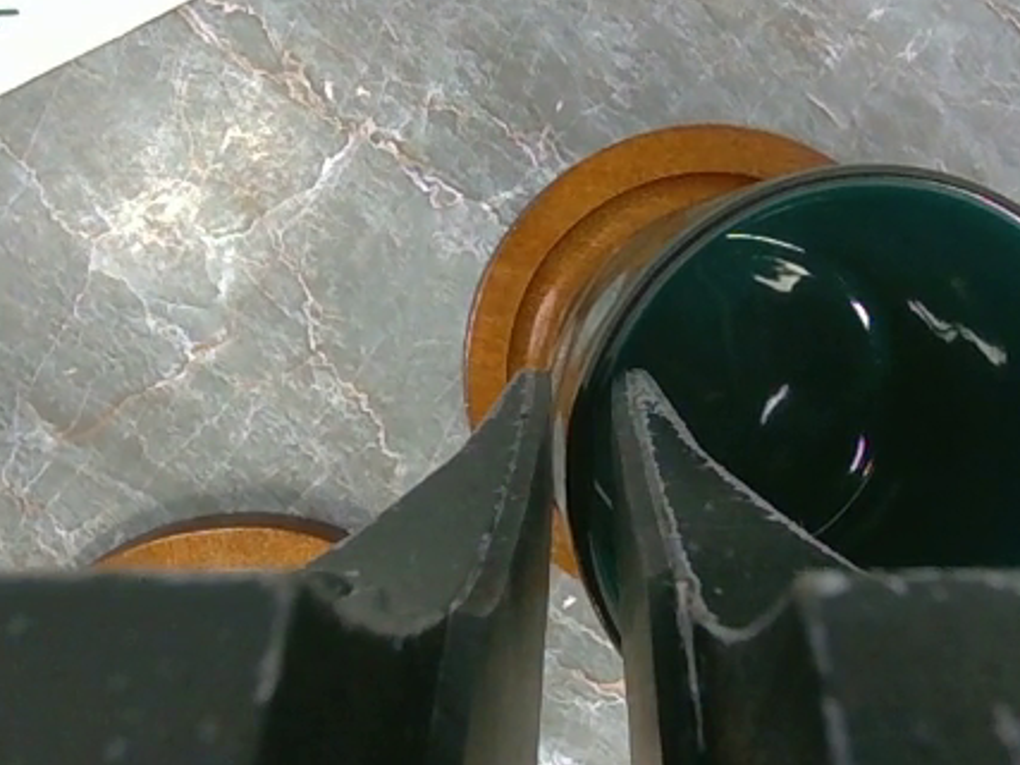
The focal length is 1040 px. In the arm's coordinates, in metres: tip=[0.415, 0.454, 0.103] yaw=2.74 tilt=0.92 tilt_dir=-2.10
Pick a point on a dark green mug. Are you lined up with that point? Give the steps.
Dark green mug: pixel (875, 333)
Going straight down, the gripper lands at: (526, 355)
Gap right in the picture ≈ 0.064 m
Gap up in the picture ≈ 0.005 m
Picture right, in the arm's axes = (cos(yaw), sin(yaw)) = (cos(2.74), sin(2.74)) = (-0.920, 0.391)
Picture up, in the arm's axes = (-sin(yaw), cos(yaw)) = (-0.391, -0.920)
Move = gap right × picture right + gap up × picture up = 0.064 × (-0.920, 0.391) + 0.005 × (-0.391, -0.920) = (-0.061, 0.020) m
Target = tip + move = (0.415, 0.454) + (-0.061, 0.020) = (0.354, 0.474) m
Distance to move = √((-0.061)² + 0.020²) = 0.064 m
Lined up (within 0.02 m)? 0.064 ≥ 0.02, so no
